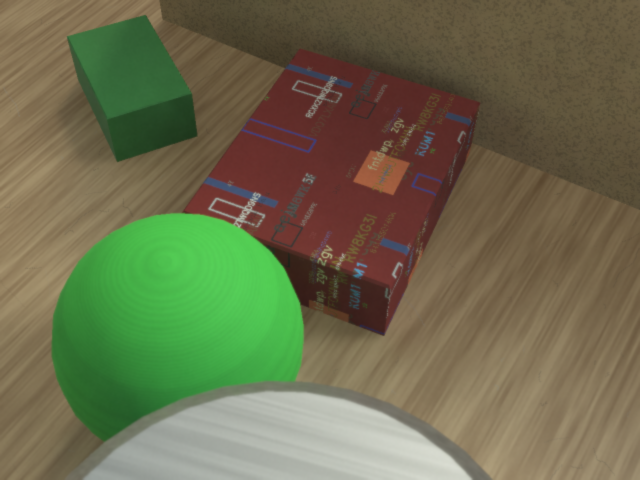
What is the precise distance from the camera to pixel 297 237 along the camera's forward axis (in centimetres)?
25.2

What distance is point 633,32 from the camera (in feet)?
0.823

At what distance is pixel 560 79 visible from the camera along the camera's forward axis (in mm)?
275

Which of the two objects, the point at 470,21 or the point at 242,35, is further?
the point at 242,35

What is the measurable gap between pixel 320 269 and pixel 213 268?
0.181 feet

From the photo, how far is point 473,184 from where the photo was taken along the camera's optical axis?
30.2 centimetres

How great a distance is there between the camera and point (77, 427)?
242 mm

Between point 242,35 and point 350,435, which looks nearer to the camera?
point 350,435

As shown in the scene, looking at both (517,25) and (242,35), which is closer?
(517,25)

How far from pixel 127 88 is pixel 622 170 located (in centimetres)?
17.0

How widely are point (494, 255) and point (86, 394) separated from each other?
14.2 centimetres

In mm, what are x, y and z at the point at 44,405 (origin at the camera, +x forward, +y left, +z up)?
(246, 78, -47)

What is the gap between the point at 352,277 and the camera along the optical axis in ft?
0.805

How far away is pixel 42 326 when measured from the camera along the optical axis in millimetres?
262

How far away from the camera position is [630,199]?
29.4 cm

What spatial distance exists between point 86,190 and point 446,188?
0.402 ft

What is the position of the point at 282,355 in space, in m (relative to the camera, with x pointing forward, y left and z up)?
(0.207, 0.009, -0.028)

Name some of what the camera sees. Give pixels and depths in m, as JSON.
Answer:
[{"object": "ball", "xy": [171, 319], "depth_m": 0.192}]
